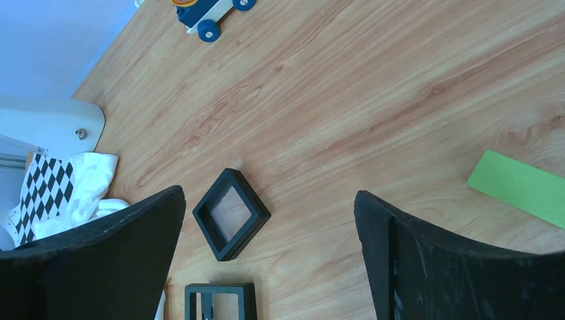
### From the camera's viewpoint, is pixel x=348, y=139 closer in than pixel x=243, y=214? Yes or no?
yes

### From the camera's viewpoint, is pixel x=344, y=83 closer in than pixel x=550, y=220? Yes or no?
no

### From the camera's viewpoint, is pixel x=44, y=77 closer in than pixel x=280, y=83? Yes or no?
no

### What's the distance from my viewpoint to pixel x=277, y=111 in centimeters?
30.2 cm

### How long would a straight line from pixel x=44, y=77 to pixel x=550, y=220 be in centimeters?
85.7 cm

